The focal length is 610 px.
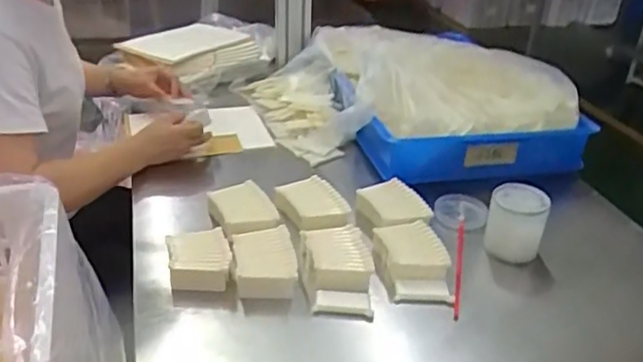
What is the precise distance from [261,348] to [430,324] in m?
0.22

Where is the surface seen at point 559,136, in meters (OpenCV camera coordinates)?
(0.430, -0.080, 1.103)

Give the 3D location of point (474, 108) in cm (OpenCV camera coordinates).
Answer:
(27.2, -12.8, 108.3)

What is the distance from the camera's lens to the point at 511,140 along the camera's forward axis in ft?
3.57

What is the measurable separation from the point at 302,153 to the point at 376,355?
51.9 centimetres

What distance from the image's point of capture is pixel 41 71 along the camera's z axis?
3.447 feet

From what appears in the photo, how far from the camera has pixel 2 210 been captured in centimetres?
76.1

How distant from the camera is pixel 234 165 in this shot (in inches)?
47.71

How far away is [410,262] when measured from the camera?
2.815ft

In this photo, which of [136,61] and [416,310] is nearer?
[416,310]

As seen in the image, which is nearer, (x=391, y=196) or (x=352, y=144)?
(x=391, y=196)

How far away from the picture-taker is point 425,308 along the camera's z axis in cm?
81.3

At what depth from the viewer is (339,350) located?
0.78 meters

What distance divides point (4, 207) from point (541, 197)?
72.3cm

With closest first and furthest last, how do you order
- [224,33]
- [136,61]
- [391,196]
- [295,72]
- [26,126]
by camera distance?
[26,126], [391,196], [295,72], [136,61], [224,33]

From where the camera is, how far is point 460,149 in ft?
3.55

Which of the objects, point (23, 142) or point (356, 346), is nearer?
point (356, 346)

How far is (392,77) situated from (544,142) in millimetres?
298

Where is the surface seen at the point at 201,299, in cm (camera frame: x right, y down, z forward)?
(-16.2, 16.0, 82.3)

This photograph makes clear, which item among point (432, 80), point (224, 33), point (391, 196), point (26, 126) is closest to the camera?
point (26, 126)

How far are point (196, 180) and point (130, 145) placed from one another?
0.581ft

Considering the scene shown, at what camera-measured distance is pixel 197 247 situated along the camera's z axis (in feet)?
2.79

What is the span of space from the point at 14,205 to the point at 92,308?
17.2 centimetres
